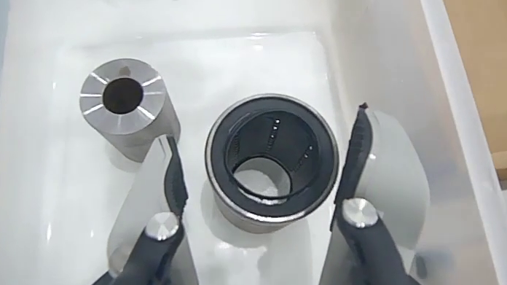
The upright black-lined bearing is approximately 0.05 m in width.
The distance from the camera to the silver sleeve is 0.15 m.
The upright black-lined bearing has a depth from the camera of 0.19 m.
